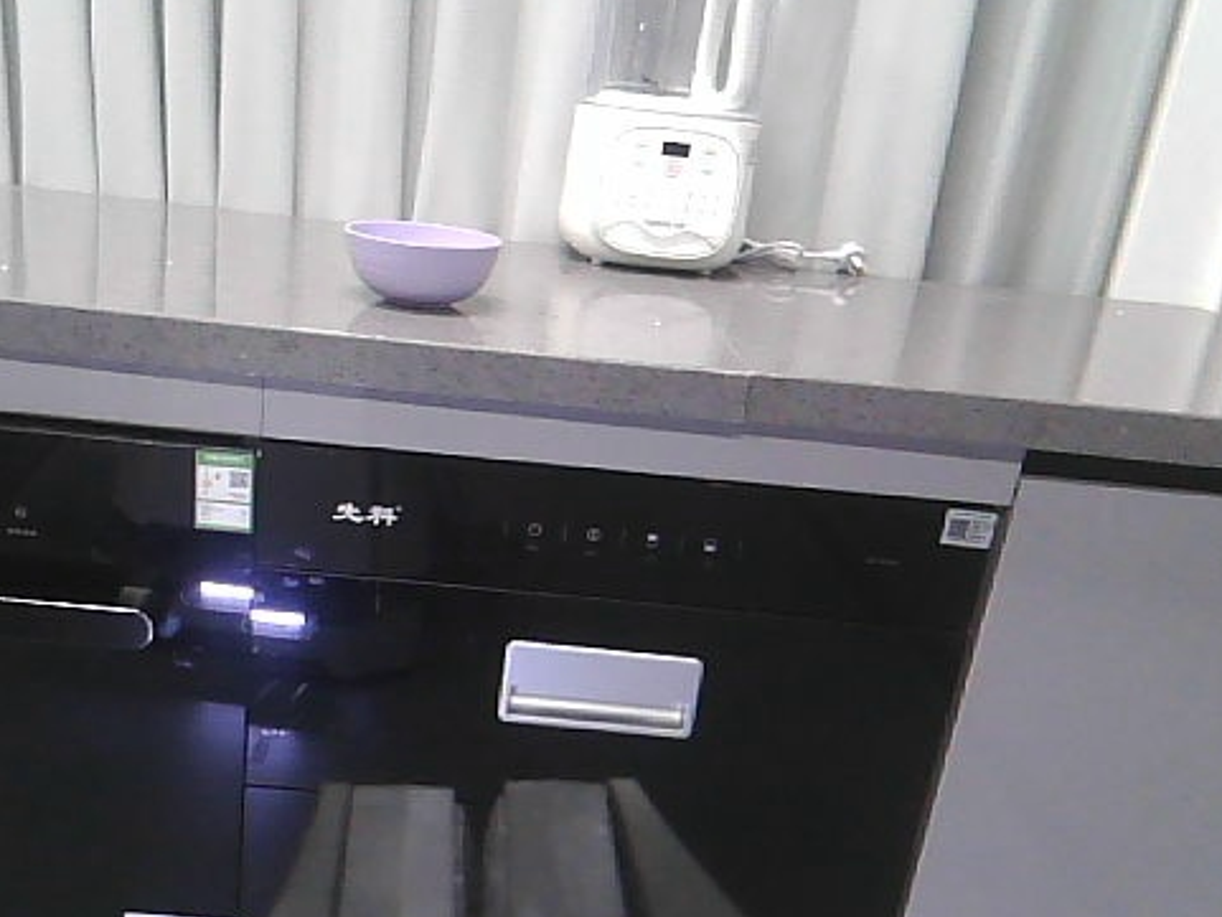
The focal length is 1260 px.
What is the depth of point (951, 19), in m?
1.448
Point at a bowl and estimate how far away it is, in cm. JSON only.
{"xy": [412, 262], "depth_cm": 101.7}
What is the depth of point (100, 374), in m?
0.961
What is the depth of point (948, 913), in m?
1.124
